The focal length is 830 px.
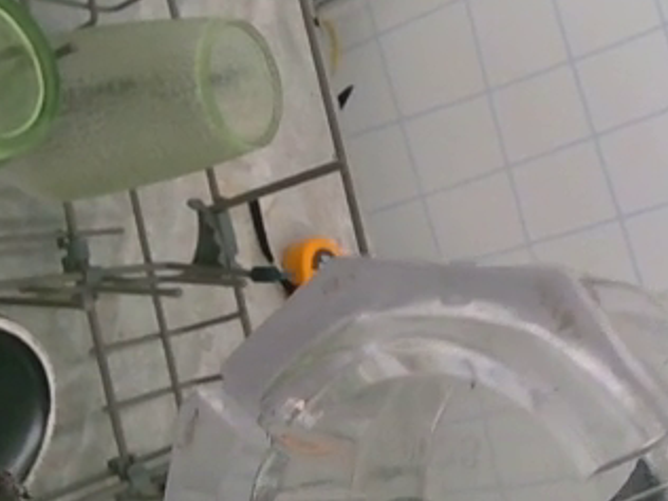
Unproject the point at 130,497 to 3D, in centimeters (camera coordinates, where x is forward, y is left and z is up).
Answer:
(43.9, 10.4, -12.7)

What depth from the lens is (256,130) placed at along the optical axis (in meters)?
0.364

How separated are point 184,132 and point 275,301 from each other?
26.5cm

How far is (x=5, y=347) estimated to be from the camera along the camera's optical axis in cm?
26.4

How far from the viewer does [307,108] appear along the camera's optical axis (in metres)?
0.697

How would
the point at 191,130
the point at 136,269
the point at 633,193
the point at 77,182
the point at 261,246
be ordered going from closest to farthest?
1. the point at 191,130
2. the point at 77,182
3. the point at 136,269
4. the point at 261,246
5. the point at 633,193

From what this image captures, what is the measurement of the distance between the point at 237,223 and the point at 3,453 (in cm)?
32.3

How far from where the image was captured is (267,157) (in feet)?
2.077

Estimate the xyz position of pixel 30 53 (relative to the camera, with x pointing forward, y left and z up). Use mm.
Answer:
(304, 108, 70)

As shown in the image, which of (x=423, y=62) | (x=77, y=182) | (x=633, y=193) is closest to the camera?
(x=77, y=182)

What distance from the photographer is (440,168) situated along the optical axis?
77.4cm

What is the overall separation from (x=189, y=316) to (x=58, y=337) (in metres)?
0.098

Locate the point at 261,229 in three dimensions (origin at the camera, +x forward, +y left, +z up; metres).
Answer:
(0.600, 0.051, 0.015)

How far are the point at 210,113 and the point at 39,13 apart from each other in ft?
0.577

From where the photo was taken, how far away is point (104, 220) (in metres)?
0.456

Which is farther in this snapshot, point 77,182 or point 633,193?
point 633,193

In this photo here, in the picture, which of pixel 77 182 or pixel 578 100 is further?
pixel 578 100

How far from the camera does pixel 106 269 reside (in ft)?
1.448

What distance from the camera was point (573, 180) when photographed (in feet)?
2.322

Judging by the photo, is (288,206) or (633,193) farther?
(633,193)

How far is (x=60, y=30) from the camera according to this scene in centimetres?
47.0

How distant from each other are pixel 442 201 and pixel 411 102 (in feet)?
0.329

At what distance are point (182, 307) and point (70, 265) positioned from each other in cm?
10.5
